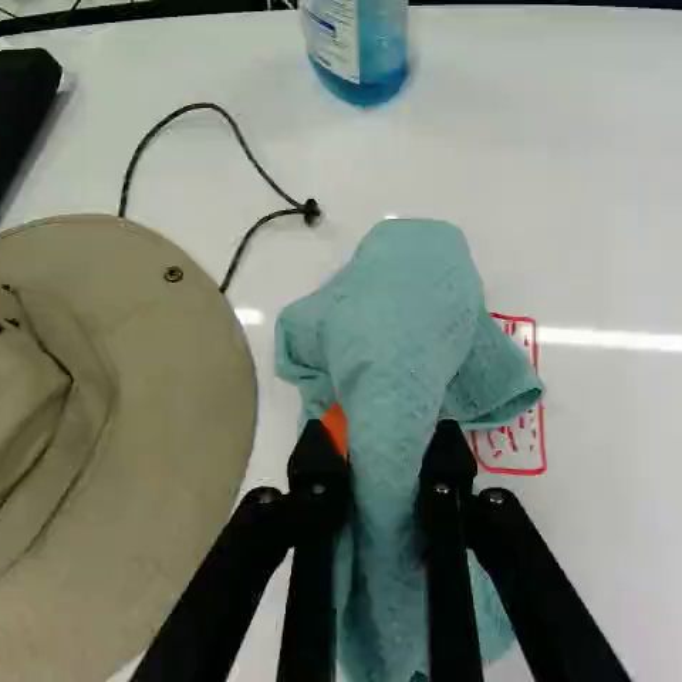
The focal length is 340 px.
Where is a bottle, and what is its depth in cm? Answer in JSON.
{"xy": [363, 58], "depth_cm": 26.3}
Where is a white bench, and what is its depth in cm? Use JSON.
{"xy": [664, 213], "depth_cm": 24.8}
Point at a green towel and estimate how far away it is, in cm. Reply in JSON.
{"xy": [401, 327], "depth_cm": 12.4}
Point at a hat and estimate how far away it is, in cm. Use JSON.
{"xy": [174, 385], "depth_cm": 21.3}
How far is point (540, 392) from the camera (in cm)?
17.4
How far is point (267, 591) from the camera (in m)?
0.18
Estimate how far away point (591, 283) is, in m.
0.23
